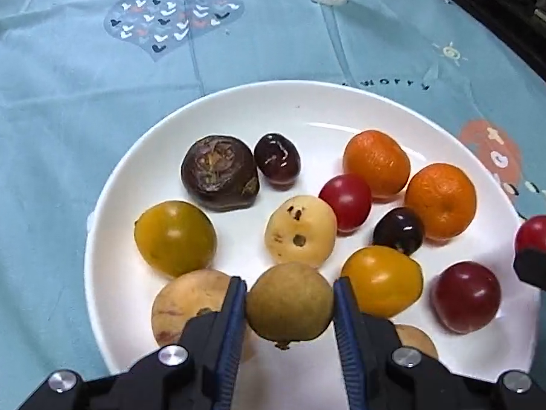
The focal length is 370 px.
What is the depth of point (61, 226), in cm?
19.9
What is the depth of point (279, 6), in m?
0.414
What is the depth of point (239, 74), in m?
0.317
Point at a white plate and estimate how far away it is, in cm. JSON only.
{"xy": [319, 98], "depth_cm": 26.2}
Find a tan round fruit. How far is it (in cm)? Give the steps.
Position in the image: (290, 304)
Opposite edges: (260, 275), (320, 335)
Size in pixels = √((320 - 260)² + (335 - 275)²) = 85 px
Actual size ≈ 2.6 cm
Depth = focal length × actual size / size in pixels = 370 × 2.6 / 85 = 11.3 cm
